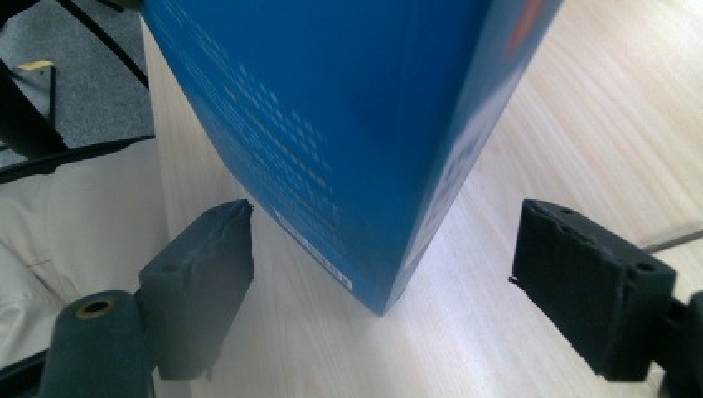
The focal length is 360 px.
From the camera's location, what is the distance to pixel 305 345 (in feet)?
0.765

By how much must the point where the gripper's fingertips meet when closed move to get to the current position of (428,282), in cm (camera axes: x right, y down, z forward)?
(4.5, 4.8, 13.3)

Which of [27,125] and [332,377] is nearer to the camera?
[332,377]

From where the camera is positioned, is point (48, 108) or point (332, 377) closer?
point (332, 377)

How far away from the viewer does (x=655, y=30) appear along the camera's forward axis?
0.329 meters

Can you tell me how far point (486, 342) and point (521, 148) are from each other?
152 mm

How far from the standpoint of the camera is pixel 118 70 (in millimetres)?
1251

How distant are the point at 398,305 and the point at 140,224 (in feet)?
0.883

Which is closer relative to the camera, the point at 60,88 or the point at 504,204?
the point at 504,204

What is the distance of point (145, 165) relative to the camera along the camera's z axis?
380 mm

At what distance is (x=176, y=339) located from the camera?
0.063 meters

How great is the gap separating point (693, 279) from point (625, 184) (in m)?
0.074

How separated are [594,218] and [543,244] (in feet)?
0.721

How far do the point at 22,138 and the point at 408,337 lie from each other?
1.674 ft

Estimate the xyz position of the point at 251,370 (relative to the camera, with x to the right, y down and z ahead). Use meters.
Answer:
(-0.063, 0.109, 0.229)

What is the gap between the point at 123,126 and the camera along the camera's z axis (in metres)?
1.152

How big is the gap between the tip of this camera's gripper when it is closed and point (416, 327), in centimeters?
14.7

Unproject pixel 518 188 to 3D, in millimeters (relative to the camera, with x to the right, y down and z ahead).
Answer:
(127, -9, 271)

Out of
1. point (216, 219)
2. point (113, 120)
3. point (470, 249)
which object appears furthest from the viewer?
point (113, 120)

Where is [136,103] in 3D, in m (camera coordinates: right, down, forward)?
(-0.708, -0.319, 1.186)

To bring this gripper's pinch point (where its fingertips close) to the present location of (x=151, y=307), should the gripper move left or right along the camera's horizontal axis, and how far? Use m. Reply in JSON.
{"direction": "left", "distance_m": 0.043}

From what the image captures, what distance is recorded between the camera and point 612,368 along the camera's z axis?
0.218ft

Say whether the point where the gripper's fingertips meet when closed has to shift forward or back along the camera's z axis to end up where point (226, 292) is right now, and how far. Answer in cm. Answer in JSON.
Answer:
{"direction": "back", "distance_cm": 3.5}

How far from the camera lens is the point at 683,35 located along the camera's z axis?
1.066 ft

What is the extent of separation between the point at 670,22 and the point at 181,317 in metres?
0.462

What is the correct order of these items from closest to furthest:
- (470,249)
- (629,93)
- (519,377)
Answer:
(519,377) → (470,249) → (629,93)

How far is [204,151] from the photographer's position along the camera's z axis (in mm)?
300
